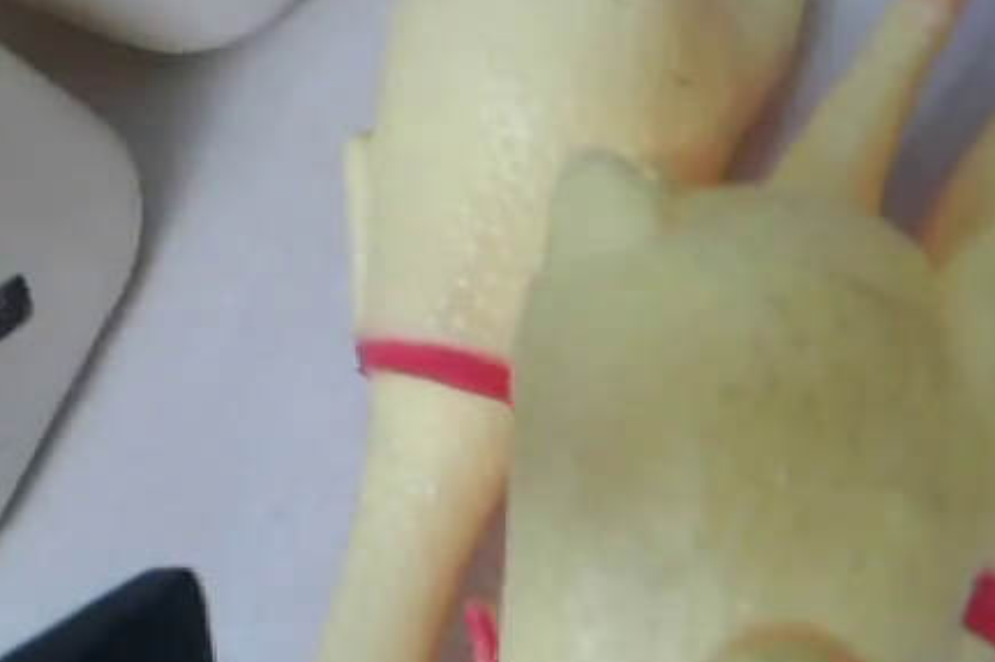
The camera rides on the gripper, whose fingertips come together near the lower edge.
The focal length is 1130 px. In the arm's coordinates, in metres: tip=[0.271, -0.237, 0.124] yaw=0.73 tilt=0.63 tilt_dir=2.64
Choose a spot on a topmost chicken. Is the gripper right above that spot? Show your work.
Topmost chicken: pixel (732, 474)
Where the gripper would land: (724, 645)
Gap right in the image: about 0.002 m
Gap up in the image: about 0.021 m
Image right, in the arm's axes = (cos(yaw), sin(yaw)) = (cos(0.73), sin(0.73)) = (0.745, 0.667)
Image up, in the arm's axes = (-sin(yaw), cos(yaw)) = (-0.667, 0.745)
Move = gap right * image right + gap up * image up = 0.002 * (0.745, 0.667) + 0.021 * (-0.667, 0.745) = (-0.013, 0.017) m
Goal = tip + move = (0.271, -0.237) + (-0.013, 0.017) = (0.258, -0.220) m
Distance to move = sqrt((-0.013)^2 + 0.017^2) = 0.021 m
Lined up (within 0.02 m)? 0.021 >= 0.02, so no
